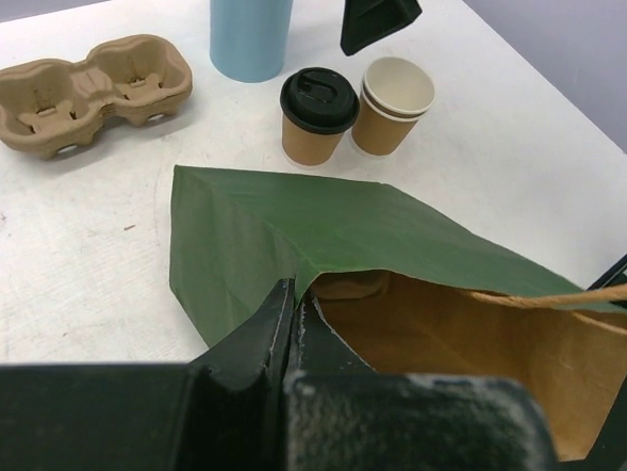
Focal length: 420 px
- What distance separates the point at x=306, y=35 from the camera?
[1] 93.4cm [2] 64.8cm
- 2
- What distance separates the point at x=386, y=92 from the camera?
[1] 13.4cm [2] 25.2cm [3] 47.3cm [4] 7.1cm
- 3
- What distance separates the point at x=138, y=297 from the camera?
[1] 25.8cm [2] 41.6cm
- 2
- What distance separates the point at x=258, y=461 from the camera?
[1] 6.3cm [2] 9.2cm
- 1
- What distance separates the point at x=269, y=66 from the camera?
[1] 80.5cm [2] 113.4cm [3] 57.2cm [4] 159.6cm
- 3
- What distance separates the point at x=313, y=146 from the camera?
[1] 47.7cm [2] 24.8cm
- 1
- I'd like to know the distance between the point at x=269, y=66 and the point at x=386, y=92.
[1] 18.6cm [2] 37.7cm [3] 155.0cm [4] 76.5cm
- 1
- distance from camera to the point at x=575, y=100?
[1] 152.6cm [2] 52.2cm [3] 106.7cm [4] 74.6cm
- 4
